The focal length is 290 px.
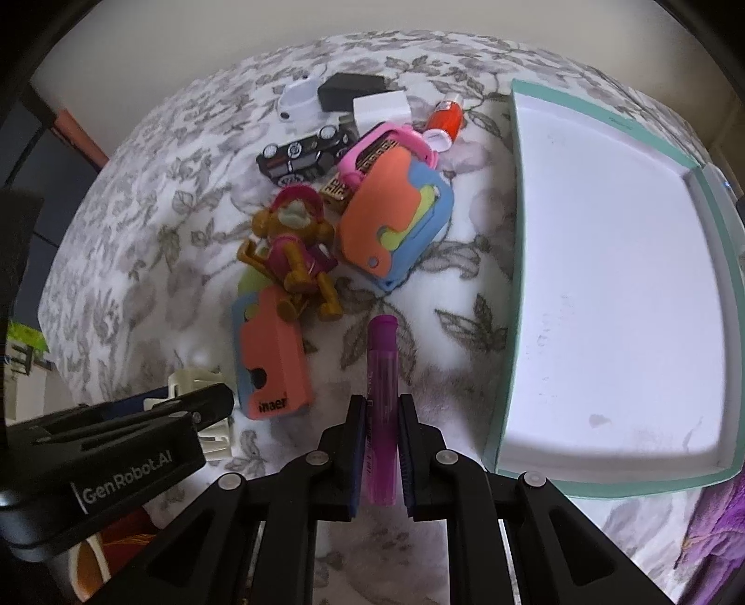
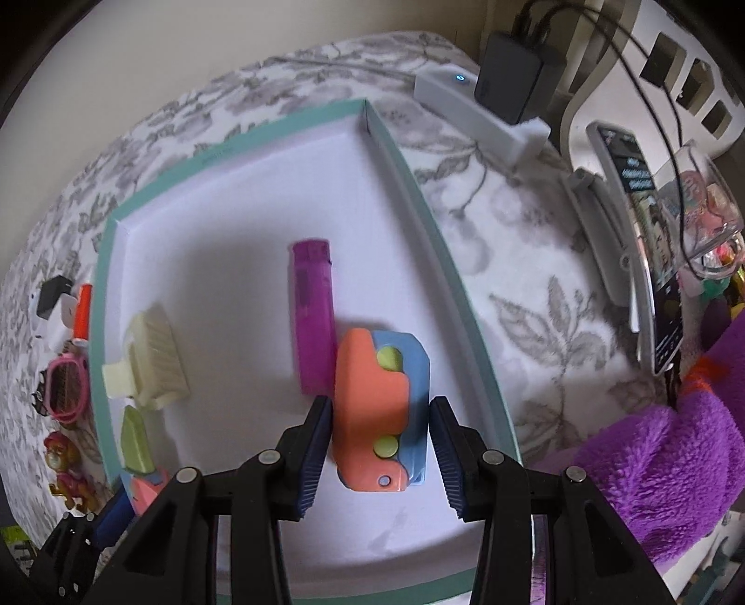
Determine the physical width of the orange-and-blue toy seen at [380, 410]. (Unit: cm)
Probably around 4.0 centimetres.

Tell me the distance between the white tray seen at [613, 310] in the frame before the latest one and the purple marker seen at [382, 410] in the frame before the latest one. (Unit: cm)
I get 14.3 centimetres.

